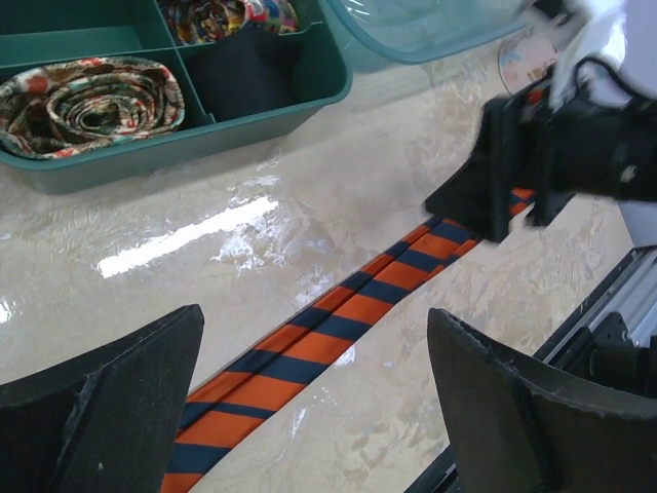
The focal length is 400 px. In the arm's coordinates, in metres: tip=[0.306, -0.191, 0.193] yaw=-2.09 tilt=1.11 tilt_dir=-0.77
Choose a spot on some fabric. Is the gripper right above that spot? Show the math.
Fabric: pixel (72, 108)
Where the gripper would land: (211, 325)
Gap right in the picture ~ -0.102 m
Gap up in the picture ~ 0.126 m
Picture right, in the arm's axes = (cos(yaw), sin(yaw)) = (cos(-2.09), sin(-2.09)) = (-0.496, -0.868)
Picture up, in the arm's axes = (-sin(yaw), cos(yaw)) = (0.868, -0.496)
Move = gap right * picture right + gap up * picture up = -0.102 * (-0.496, -0.868) + 0.126 * (0.868, -0.496) = (0.160, 0.026) m
Goal = tip + move = (0.306, -0.191) + (0.160, 0.026) = (0.466, -0.165) m
Length of the move = sqrt(0.160**2 + 0.026**2) = 0.162 m
Lined up (within 0.02 m)? 0.162 >= 0.02, so no
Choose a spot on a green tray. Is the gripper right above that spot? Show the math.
Green tray: pixel (42, 33)
Where the gripper would land: (211, 325)
Gap right in the picture ~ -0.131 m
Gap up in the picture ~ 0.197 m
Picture right, in the arm's axes = (cos(yaw), sin(yaw)) = (cos(-2.09), sin(-2.09)) = (-0.496, -0.868)
Picture up, in the arm's axes = (-sin(yaw), cos(yaw)) = (0.868, -0.496)
Move = gap right * picture right + gap up * picture up = -0.131 * (-0.496, -0.868) + 0.197 * (0.868, -0.496) = (0.236, 0.016) m
Goal = tip + move = (0.306, -0.191) + (0.236, 0.016) = (0.542, -0.175) m
Length of the move = sqrt(0.236**2 + 0.016**2) = 0.237 m
Lined up (within 0.02 m)? 0.237 >= 0.02, so no
